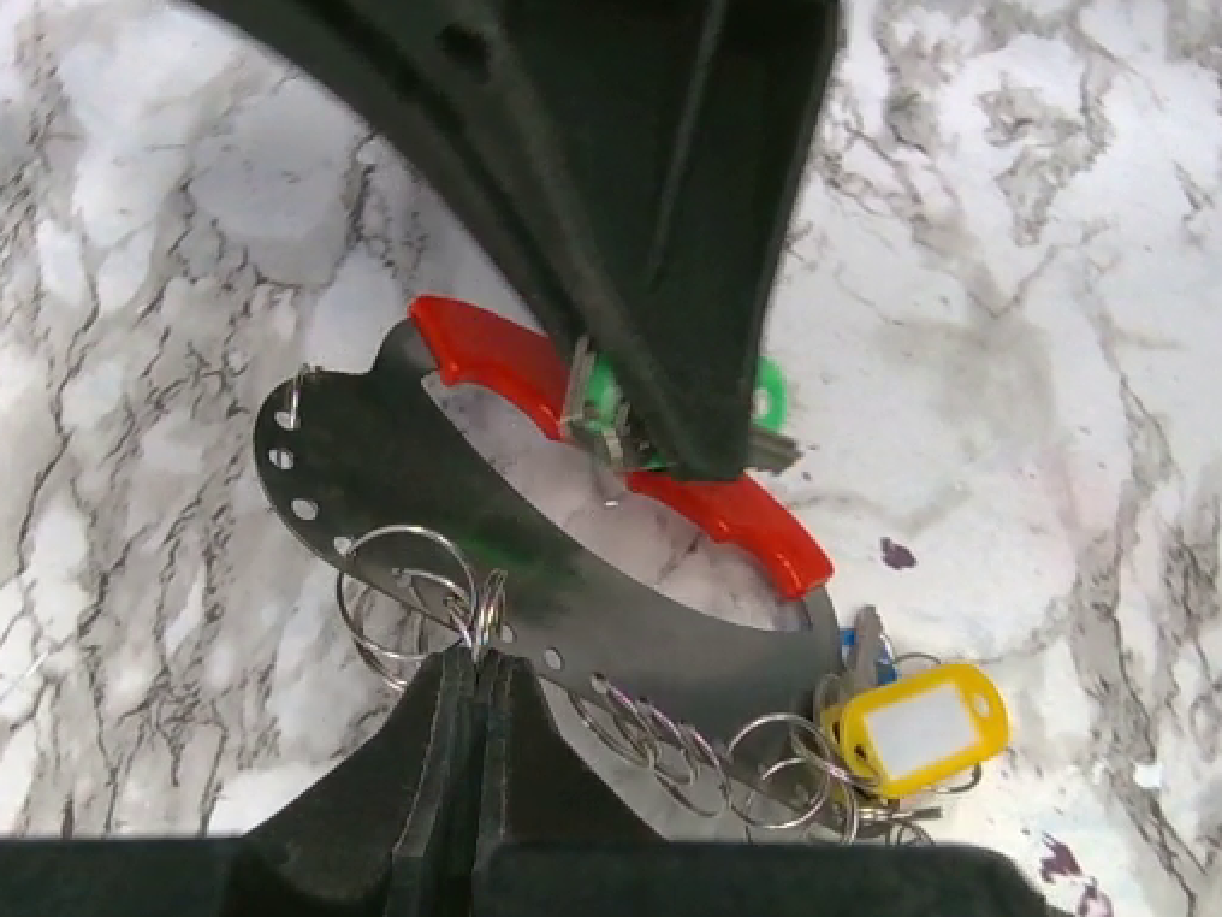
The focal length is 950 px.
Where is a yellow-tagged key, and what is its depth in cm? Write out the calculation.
Position in the image: (927, 728)
Opposite edges: (898, 679), (944, 779)
Apparent size = √((944 − 898)² + (779 − 679)²) = 110 px
Physical size ≈ 2.3 cm
Distance = focal length × physical size ÷ apparent size = 950 × 2.3 ÷ 110 = 19.9 cm
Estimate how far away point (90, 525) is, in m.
0.222
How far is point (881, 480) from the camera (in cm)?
24.7
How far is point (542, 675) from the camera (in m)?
0.197
